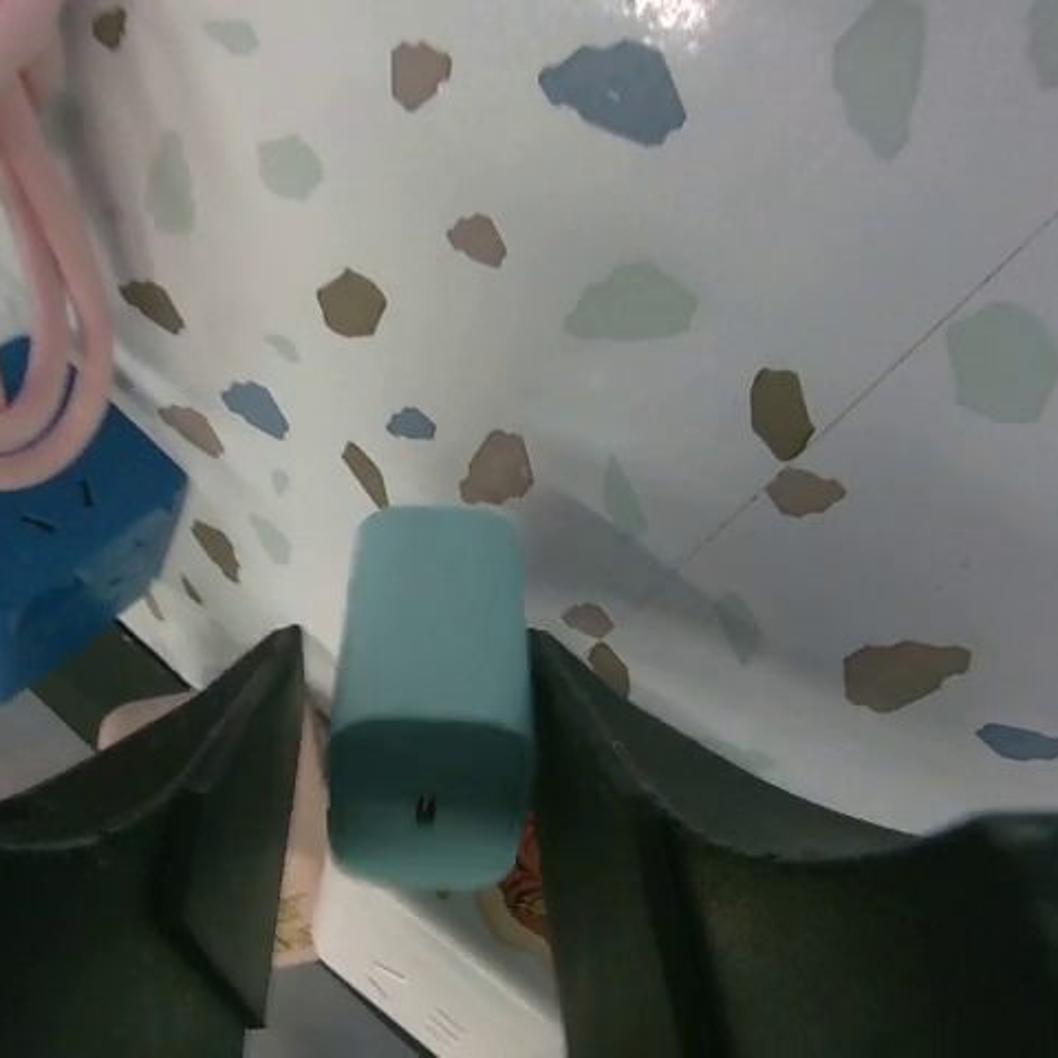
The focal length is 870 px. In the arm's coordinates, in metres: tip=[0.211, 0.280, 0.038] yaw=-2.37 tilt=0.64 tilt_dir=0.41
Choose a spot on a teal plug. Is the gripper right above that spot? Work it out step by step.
Teal plug: pixel (433, 706)
Spot straight below the gripper: (498, 557)
Offset right in the image ≈ 0.020 m (measured in the arm's xy plane; from this camera angle, the point appears left of the landing spot)
Offset up in the image ≈ 0.019 m (measured in the arm's xy plane; from this camera angle, the point appears below the landing spot)
Image right, in the arm's axes = (cos(yaw), sin(yaw)) = (cos(-2.37), sin(-2.37)) = (-0.717, -0.697)
Image up, in the arm's axes = (-sin(yaw), cos(yaw)) = (0.697, -0.717)
Move = offset right × image right + offset up × image up = 0.020 × (-0.717, -0.697) + 0.019 × (0.697, -0.717) = (-0.001, -0.028) m
New position = tip + move = (0.211, 0.280) + (-0.001, -0.028) = (0.210, 0.252) m
Distance to move = √((-0.001)² + (-0.028)²) = 0.028 m
Lined up (within 0.02 m)? 0.028 ≥ 0.02, so no
